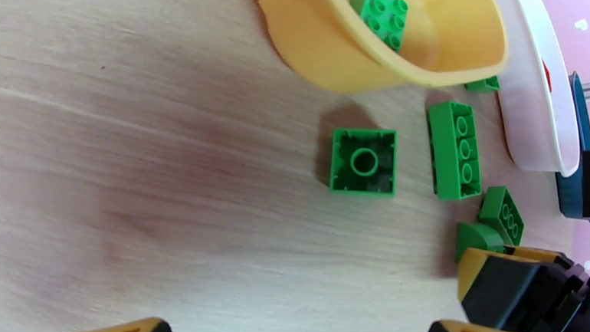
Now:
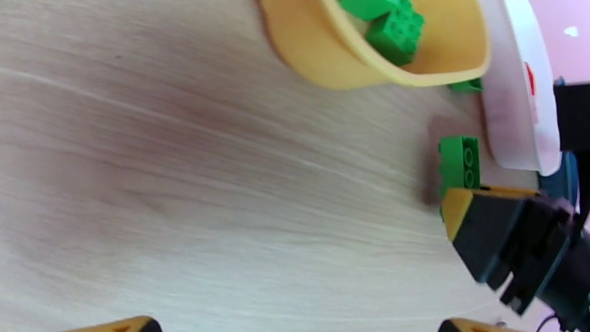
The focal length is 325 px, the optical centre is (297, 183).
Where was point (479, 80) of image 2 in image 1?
[496, 79]
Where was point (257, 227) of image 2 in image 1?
[262, 249]
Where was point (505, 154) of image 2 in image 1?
[525, 157]
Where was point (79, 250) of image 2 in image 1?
[68, 278]
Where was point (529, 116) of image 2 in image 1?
[549, 115]
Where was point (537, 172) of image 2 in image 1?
[557, 173]
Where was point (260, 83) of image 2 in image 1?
[261, 90]
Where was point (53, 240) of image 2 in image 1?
[41, 267]
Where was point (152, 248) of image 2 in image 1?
[146, 275]
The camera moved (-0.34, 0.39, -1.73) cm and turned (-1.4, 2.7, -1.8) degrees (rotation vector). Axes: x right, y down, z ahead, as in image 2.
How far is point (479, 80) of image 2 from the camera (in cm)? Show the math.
Match in image 1: (496, 79)
Lens distortion: too large to triangulate
Estimated depth ≈ 25.3 cm
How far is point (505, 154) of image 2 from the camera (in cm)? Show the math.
Match in image 1: (525, 157)
Lens distortion: too large to triangulate
Estimated depth ≈ 28.0 cm
